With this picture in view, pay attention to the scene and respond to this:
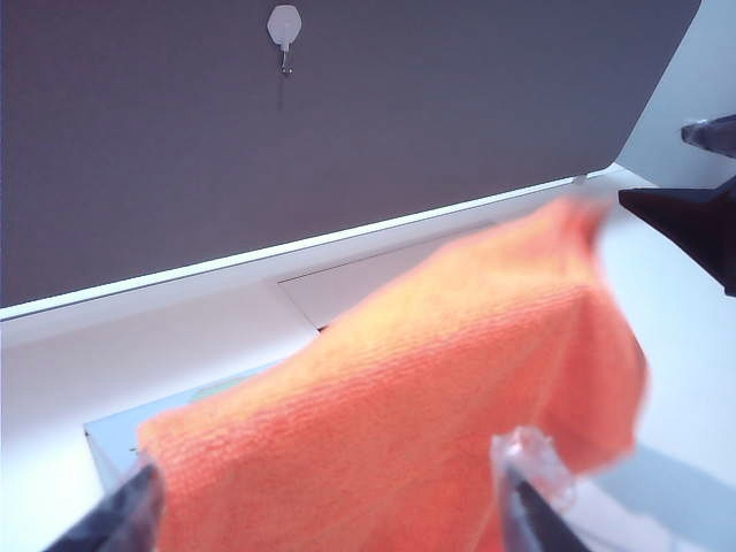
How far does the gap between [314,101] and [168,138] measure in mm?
139

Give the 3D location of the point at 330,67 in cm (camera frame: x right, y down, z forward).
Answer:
(-4.3, -19.3, 48.1)

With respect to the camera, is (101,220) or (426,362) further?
(101,220)

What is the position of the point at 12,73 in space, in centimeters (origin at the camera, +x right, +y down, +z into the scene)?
(-23.3, -13.0, 33.2)

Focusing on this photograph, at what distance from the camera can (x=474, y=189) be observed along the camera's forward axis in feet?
2.507

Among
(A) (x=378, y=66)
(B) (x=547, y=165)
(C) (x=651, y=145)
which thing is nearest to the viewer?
(A) (x=378, y=66)

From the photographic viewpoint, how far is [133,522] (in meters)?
0.085

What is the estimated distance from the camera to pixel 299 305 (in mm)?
544

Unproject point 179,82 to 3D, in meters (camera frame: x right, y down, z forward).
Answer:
(-0.152, -0.150, 0.404)

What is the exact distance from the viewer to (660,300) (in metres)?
0.717

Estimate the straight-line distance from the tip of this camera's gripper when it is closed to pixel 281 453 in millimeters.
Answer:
70

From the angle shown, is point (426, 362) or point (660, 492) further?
point (660, 492)

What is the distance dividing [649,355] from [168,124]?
562mm

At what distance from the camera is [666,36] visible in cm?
84.5

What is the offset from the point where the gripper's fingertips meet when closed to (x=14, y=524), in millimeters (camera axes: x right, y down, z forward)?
(-218, 117, 229)

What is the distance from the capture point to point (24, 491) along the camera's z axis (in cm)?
34.1

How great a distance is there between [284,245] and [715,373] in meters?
0.526

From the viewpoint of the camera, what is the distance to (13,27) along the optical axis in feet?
1.042

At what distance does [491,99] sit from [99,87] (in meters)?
0.455

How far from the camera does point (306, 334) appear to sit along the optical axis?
51.3 centimetres

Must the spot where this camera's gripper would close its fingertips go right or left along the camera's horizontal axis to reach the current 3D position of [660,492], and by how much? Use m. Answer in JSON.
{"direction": "right", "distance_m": 0.255}

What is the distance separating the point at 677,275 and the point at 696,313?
0.095 m

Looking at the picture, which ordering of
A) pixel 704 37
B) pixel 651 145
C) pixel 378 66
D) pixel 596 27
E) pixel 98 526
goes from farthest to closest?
pixel 651 145
pixel 704 37
pixel 596 27
pixel 378 66
pixel 98 526

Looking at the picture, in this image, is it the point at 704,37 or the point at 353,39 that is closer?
the point at 353,39

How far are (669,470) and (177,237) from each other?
502mm

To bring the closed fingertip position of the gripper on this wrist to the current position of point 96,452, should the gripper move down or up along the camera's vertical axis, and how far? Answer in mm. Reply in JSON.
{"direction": "down", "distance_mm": 85}

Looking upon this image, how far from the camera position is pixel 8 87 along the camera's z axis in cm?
33.6
